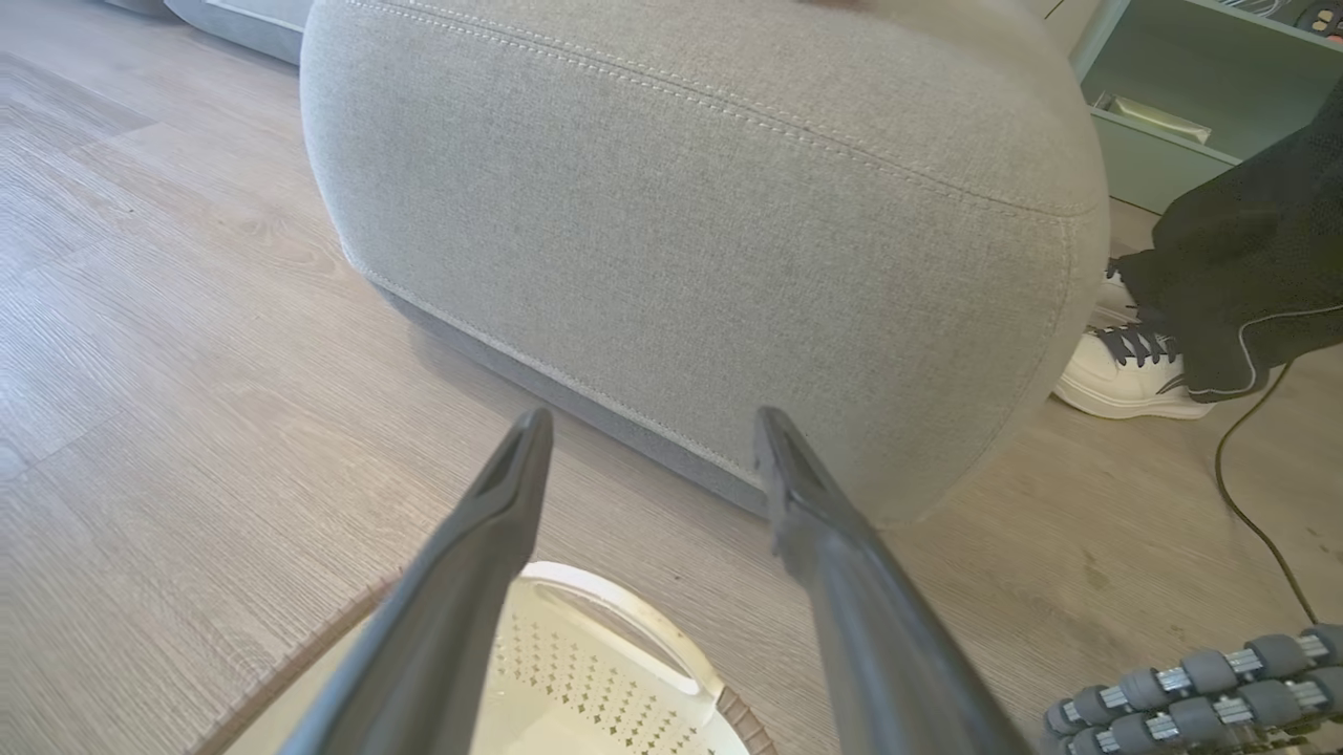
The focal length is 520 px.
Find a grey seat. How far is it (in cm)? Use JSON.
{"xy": [715, 209], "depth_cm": 26.4}
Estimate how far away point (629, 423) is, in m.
0.40
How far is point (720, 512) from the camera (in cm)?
47.2
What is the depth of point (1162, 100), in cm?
117.1
